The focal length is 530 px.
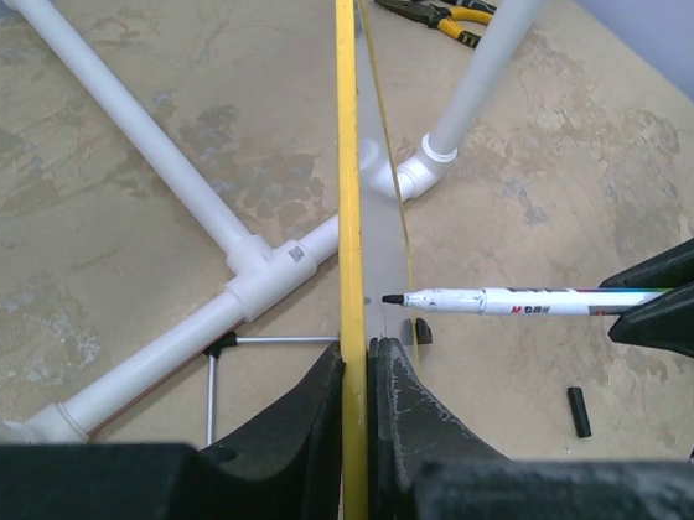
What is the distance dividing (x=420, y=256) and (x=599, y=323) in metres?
0.184

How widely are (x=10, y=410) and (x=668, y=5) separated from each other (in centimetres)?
84.6

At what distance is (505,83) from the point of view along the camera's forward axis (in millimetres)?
597

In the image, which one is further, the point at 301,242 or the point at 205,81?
the point at 205,81

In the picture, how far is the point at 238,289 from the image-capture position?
395 mm

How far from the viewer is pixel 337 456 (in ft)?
0.386

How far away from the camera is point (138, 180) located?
0.443 meters

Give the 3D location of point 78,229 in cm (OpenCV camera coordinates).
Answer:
(-19.9, -2.3, 41.5)

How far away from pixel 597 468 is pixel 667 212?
0.643m

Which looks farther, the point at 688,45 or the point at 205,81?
the point at 688,45

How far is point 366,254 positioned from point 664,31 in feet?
2.519

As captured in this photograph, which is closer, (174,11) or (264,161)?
(264,161)

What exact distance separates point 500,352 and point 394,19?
393mm

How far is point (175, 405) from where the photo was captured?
376mm

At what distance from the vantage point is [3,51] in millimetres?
467

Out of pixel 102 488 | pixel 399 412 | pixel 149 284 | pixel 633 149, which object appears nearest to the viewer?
pixel 102 488

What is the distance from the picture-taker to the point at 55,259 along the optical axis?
402 millimetres

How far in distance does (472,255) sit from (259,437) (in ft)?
1.385

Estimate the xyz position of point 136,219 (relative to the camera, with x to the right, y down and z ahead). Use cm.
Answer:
(-16.2, -3.1, 42.8)

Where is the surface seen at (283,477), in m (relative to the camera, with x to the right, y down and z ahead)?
(-0.007, 0.026, 0.063)

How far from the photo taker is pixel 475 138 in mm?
549

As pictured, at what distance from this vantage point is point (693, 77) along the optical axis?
707 millimetres

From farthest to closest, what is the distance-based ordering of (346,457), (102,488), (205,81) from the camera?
(205,81) > (346,457) > (102,488)
